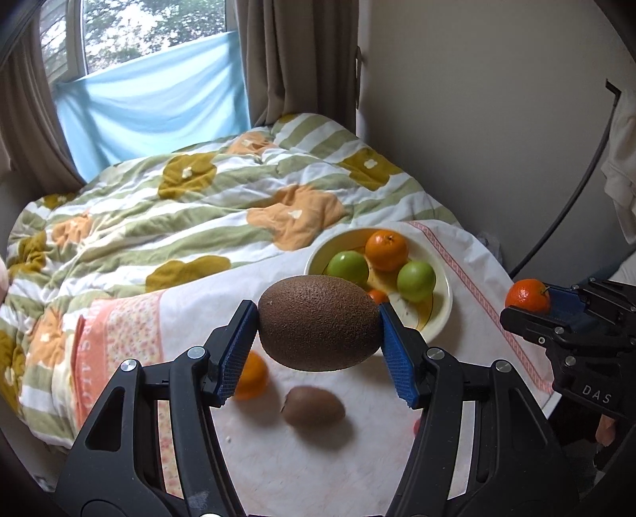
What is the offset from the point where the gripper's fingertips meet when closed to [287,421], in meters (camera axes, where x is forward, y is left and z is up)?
(0.058, 0.028, -0.136)

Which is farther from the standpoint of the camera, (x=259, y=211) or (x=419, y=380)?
(x=259, y=211)

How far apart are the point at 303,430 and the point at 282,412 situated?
0.128 ft

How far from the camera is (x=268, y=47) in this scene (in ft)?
2.626

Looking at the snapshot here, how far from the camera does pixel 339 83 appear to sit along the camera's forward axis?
1.138 meters

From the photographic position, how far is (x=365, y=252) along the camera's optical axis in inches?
14.36

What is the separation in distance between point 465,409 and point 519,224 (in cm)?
68.7

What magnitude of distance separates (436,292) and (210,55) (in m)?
1.419

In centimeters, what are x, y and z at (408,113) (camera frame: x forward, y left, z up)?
(93.0, -40.9, 57.6)

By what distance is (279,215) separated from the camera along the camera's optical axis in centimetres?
69.4

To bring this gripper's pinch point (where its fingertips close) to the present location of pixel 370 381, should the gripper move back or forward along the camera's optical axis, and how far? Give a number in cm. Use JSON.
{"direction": "forward", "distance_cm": 11.0}

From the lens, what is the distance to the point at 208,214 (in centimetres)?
68.7

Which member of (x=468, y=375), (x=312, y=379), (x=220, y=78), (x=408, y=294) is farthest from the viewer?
(x=220, y=78)

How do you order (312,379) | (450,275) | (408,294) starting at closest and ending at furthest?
(312,379), (408,294), (450,275)

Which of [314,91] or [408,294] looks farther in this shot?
[314,91]

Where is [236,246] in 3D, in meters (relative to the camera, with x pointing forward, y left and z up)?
(0.611, 0.209, -0.009)

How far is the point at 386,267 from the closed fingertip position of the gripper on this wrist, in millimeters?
211

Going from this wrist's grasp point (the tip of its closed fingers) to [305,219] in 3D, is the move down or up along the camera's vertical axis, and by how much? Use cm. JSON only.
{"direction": "up", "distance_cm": 10.0}

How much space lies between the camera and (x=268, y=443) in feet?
0.618

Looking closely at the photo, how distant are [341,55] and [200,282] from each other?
1.288 metres

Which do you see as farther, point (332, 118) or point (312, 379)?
point (332, 118)

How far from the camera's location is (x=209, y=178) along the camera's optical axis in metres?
0.754

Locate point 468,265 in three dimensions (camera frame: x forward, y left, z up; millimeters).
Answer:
(353, -255, -38)

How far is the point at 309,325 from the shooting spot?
100 millimetres

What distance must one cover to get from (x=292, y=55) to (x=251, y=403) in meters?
1.204

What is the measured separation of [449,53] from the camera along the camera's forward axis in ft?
1.939

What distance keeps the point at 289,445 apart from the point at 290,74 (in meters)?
1.220
